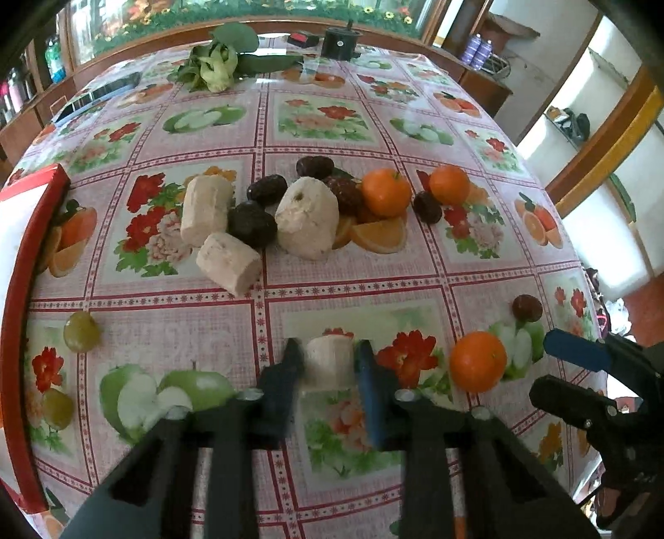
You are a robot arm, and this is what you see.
Question: How wide is the beige cut fruit chunk at <224, 259>, for grasping purposes?
Options: 0.024 meters | 0.043 meters
Answer: 0.024 meters

Question: How much distance separates the camera from the beige cut fruit chunk at <224, 259>?
Options: 0.065 meters | 0.114 meters | 0.202 meters
Answer: 0.114 meters

